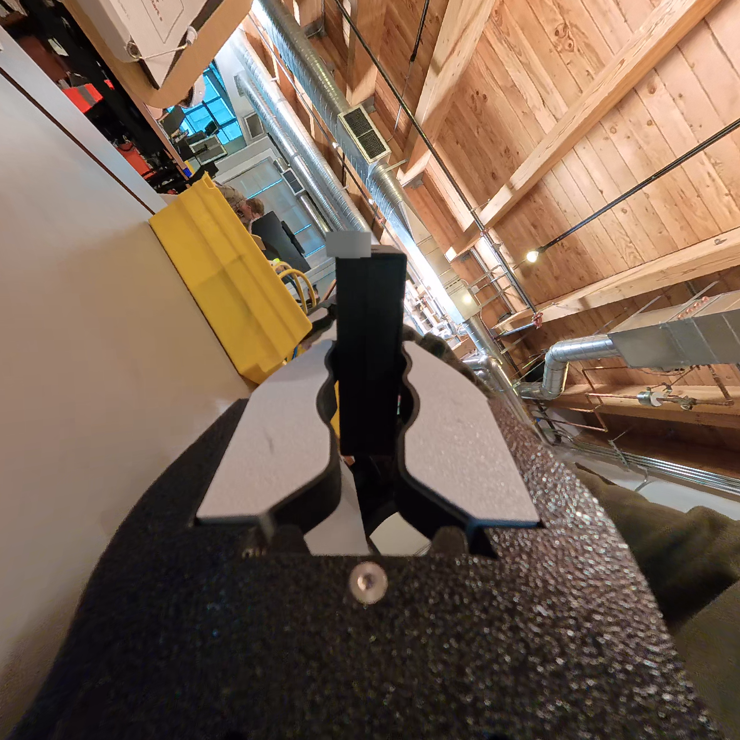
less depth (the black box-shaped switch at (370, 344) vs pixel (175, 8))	black box-shaped switch at (370, 344)
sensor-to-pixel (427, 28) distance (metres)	3.04
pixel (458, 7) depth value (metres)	2.29
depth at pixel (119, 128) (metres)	1.80
